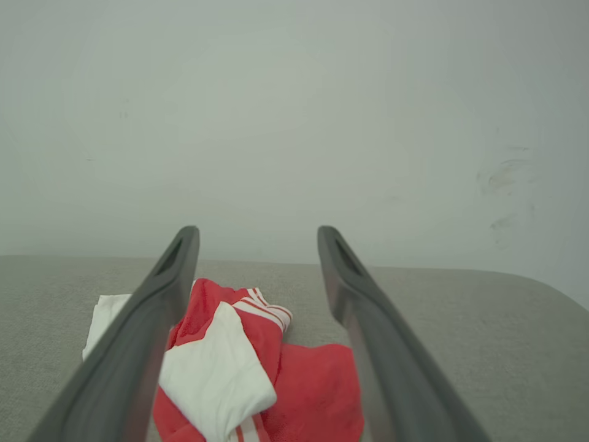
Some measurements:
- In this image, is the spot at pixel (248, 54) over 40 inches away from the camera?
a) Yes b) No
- b)
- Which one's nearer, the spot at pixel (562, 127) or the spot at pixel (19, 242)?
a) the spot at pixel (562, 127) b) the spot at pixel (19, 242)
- a)
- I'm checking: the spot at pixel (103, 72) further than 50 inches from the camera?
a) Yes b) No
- b)
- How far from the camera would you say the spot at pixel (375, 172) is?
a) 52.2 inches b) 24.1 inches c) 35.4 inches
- b)
